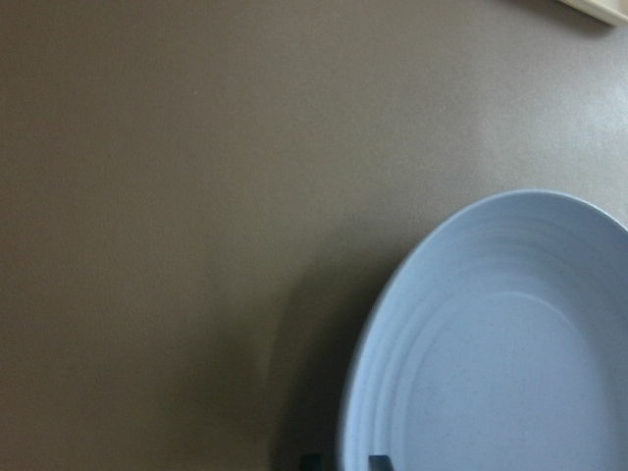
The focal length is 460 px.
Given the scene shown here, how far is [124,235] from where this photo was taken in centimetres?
16.4

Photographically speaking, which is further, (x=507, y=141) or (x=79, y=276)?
(x=507, y=141)

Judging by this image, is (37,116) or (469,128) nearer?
(37,116)

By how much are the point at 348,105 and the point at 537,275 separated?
5.11 inches

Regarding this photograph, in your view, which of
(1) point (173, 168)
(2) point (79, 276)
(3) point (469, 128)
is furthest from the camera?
(3) point (469, 128)

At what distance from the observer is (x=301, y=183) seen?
0.198m

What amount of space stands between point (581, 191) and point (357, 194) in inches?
6.18

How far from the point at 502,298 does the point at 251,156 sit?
142 millimetres

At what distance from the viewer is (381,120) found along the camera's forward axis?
0.728 feet

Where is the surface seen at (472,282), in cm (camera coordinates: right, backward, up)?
(7.5, -21.7, -2.1)

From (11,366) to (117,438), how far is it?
0.041 m

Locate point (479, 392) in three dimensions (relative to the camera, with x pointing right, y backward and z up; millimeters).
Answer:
(78, -215, -73)

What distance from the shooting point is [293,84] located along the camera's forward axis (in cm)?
20.5

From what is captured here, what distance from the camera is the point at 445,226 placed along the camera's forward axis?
7.31 inches

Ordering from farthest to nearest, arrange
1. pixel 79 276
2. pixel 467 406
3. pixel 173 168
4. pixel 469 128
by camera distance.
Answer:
pixel 469 128, pixel 467 406, pixel 173 168, pixel 79 276

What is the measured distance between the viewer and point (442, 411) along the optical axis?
0.668 ft

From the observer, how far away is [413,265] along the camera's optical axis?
179 millimetres

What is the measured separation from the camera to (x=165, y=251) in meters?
0.170

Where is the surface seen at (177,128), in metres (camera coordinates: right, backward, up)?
(-0.054, -0.180, 0.043)

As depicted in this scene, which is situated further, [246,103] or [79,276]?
[246,103]

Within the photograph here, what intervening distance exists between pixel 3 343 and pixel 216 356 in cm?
6.8

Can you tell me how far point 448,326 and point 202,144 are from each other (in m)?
0.135

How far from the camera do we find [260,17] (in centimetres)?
20.4
